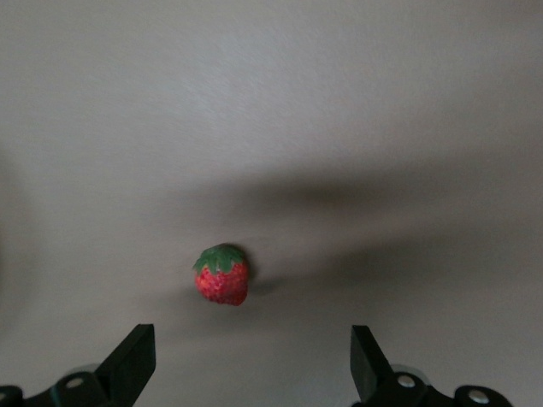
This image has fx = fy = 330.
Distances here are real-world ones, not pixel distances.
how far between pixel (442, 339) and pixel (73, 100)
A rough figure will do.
around 28 centimeters

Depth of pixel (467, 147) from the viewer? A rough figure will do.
around 19 centimeters

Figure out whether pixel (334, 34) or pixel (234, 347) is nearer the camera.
pixel (334, 34)

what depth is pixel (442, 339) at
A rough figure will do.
around 22 centimeters

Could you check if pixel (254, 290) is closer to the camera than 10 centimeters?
no

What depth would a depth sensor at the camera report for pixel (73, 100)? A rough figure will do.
around 20 centimeters

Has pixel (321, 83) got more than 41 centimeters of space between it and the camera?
no

